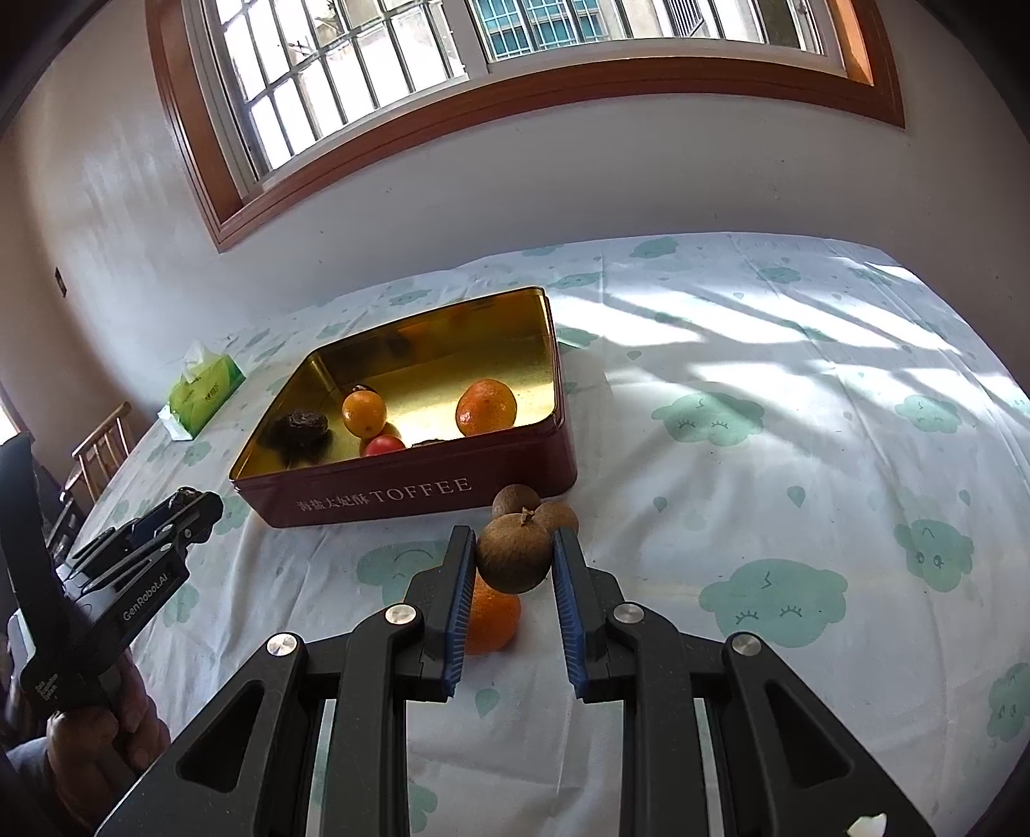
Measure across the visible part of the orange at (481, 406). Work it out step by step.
True span ≈ 3.7 cm
Edges: (455, 411), (515, 400)
Span in the image = √((515 - 455)² + (411 - 400)²) = 61 px
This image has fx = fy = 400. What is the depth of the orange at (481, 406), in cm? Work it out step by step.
Distance from the camera = focal length × true span / span in the image = 400 × 3.7 / 61 = 24.3 cm
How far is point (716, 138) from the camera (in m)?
0.420
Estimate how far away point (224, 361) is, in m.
0.468
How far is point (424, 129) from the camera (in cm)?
51.0
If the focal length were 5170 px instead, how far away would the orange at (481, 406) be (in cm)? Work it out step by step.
Distance from the camera = focal length × true span / span in the image = 5170 × 3.7 / 61 = 313.6 cm
